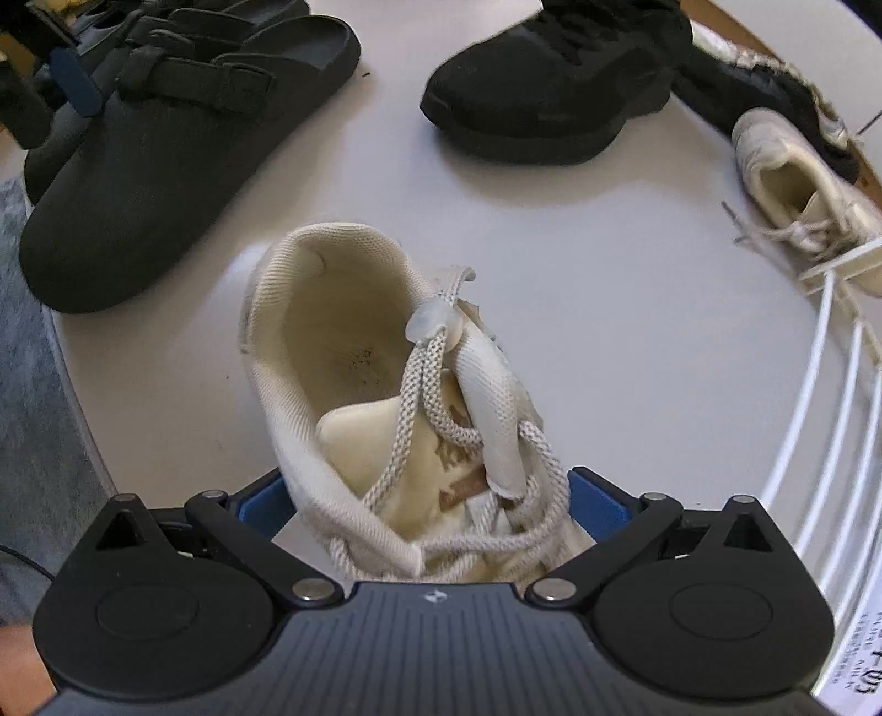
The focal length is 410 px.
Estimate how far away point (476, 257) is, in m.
0.227
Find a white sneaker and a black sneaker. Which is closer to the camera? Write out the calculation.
White sneaker: at (408, 493), depth ≈ 10.4 cm
Black sneaker: at (549, 90), depth ≈ 20.1 cm
Depths: 10.4 < 20.1
Answer: white sneaker
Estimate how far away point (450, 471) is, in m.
0.106
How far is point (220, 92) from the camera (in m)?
0.156
